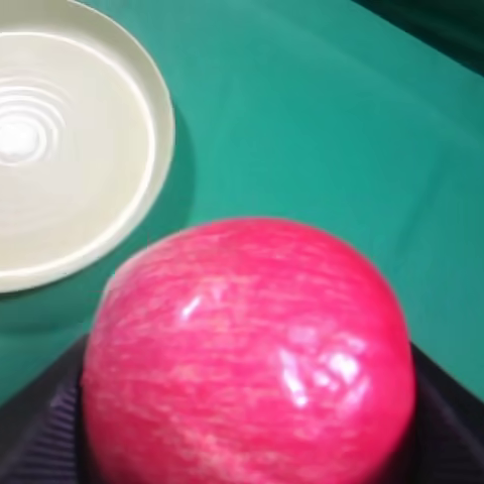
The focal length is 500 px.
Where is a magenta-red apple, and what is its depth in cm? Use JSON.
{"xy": [249, 358], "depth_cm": 8.3}
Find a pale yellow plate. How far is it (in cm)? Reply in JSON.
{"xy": [47, 118], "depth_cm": 31.7}
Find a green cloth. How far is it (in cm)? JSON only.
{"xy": [321, 118], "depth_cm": 34.2}
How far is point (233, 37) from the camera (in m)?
0.36
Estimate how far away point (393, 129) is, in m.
0.34
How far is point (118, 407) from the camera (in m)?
0.08
